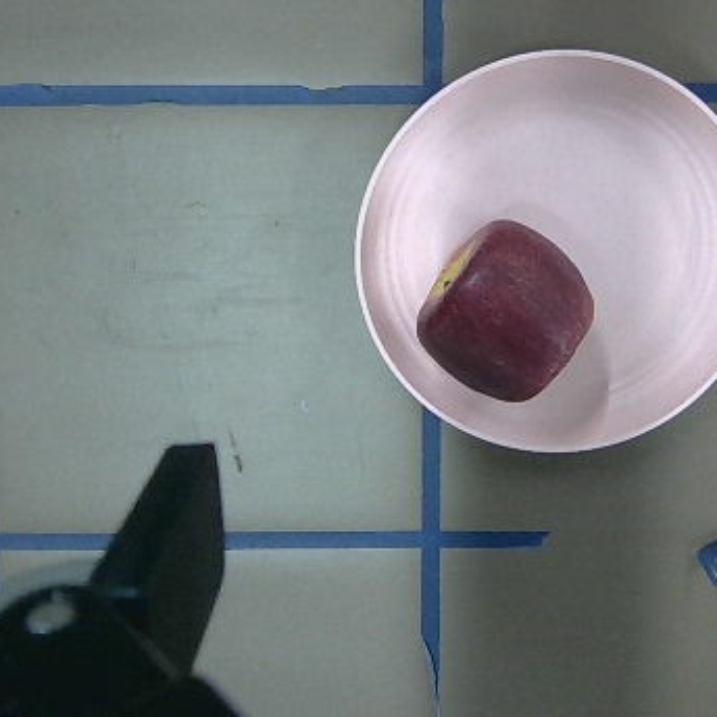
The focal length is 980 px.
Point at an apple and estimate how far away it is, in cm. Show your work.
Location: (505, 311)
Opposite edges: (462, 379), (554, 242)
Apparent size = √((554 − 462)² + (379 − 242)²) = 165 px
Actual size ≈ 7.4 cm
Distance from the camera = focal length × actual size ÷ apparent size = 980 × 7.4 ÷ 165 = 44.0 cm
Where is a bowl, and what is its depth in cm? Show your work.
Location: (580, 144)
Opposite edges: (560, 51), (560, 451)
Apparent size = 451 − 51 = 400 px
Actual size ≈ 19.7 cm
Distance from the camera = focal length × actual size ÷ apparent size = 980 × 19.7 ÷ 400 = 48.3 cm
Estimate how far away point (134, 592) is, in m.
0.11
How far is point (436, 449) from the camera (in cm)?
51.3
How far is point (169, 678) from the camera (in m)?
0.08
